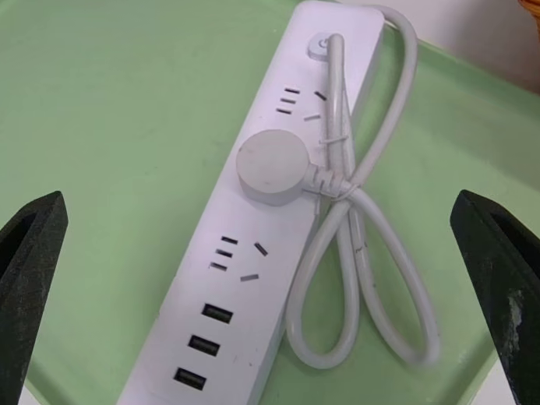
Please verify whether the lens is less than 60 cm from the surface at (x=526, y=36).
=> Yes.
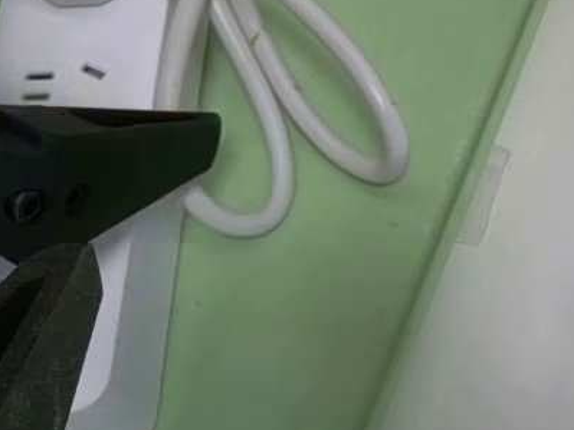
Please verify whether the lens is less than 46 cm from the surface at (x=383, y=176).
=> Yes.
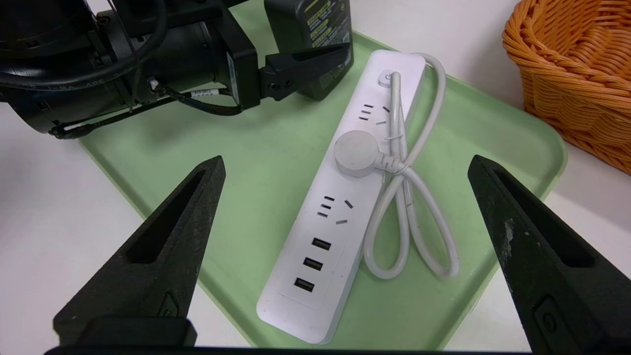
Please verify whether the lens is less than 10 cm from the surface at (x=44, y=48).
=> No.
